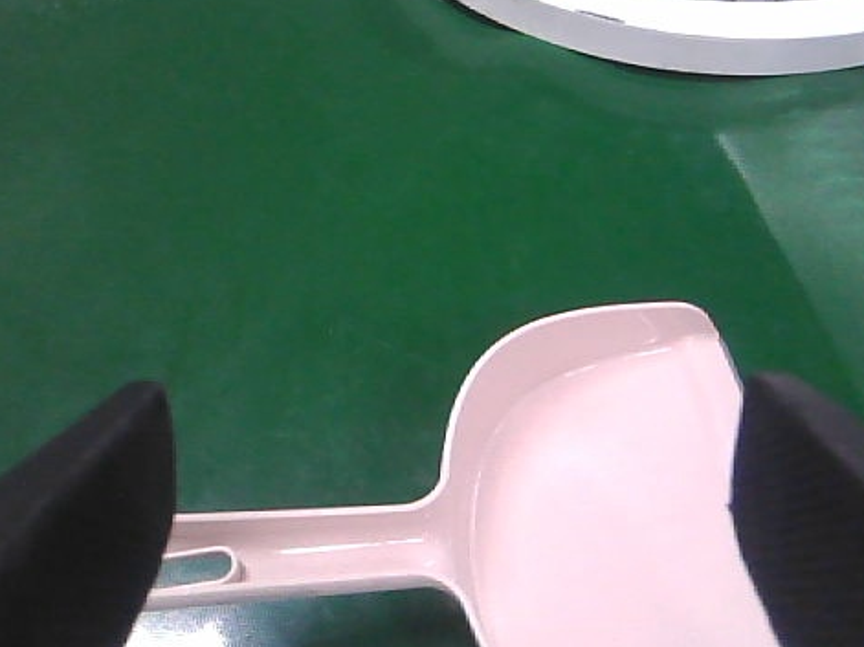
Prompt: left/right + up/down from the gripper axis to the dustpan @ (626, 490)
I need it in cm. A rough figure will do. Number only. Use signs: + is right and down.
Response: 8, 20

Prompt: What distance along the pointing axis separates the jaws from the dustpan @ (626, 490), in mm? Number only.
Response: 240

